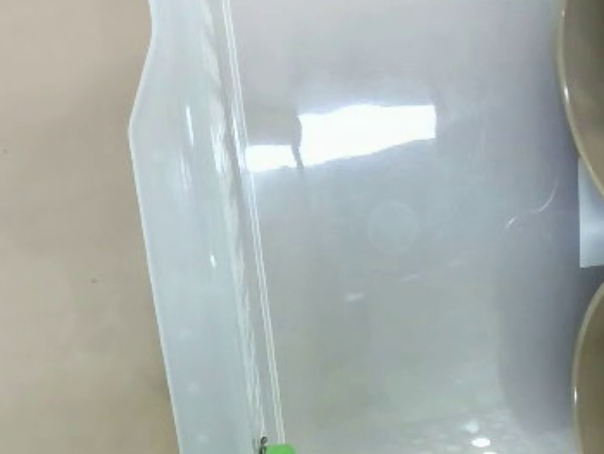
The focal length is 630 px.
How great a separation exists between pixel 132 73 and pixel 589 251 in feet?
0.53

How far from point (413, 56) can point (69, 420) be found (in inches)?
6.62

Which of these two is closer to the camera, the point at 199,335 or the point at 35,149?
the point at 199,335

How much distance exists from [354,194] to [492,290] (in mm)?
57

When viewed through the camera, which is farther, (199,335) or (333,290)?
(333,290)

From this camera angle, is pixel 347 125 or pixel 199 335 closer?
pixel 199 335

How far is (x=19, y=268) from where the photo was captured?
0.635 ft

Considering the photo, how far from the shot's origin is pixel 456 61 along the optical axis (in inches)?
7.51

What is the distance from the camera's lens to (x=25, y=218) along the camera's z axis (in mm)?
192

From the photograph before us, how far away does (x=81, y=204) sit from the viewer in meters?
0.19

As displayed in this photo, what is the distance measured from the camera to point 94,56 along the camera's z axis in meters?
0.19

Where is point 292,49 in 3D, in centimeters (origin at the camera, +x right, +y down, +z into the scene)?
(-0.2, -5.5, 18.7)

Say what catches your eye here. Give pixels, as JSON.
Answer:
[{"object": "wall", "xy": [201, 301]}]

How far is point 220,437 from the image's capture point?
10.3cm

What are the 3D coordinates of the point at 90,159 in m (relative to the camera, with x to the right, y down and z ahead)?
(-0.067, -0.022, 0.190)

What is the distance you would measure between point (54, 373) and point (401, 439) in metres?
0.12

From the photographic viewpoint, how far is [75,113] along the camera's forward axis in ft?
0.62

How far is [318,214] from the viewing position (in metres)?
0.19
